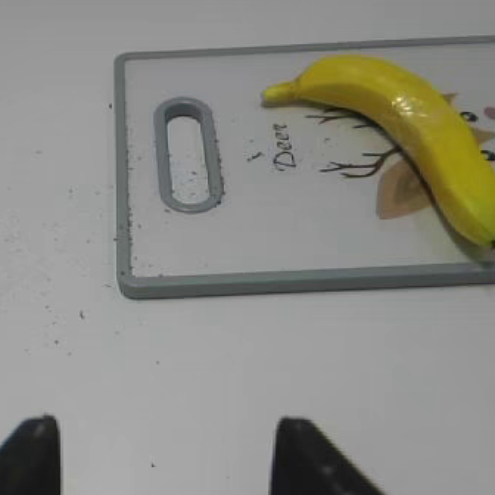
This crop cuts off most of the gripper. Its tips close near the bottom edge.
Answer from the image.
Q1. How far must I push the gripper forward so the fingertips line up with the banana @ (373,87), in centimeters? Use a full sentence.
A1. The fingertips would draw level with the banana after a forward move of 38.0 cm.

Q2. How far must I push the gripper forward so the fingertips line up with the cutting board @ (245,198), in centimeters? Use a full sentence.
A2. The fingertips would draw level with the cutting board after a forward move of 34.0 cm.

Q3. You're trying to reach the cutting board. Move left or right? Use a full sentence.
A3. For alignment with the cutting board, the direction of travel is right.

Q4. Compared with the jaws, is the banana on the left or the right? Use a full sentence.
A4. Horizontally, the banana is offset from the gripper to the right.

